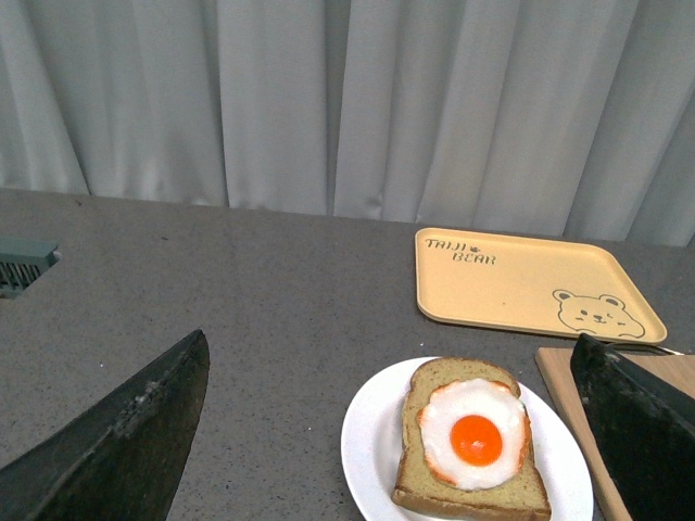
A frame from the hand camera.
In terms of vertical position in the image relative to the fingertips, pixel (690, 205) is further up.
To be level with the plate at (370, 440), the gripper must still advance 16cm.
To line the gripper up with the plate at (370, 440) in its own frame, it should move 1cm right and 24cm down.
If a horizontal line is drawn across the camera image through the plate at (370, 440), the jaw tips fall above it.
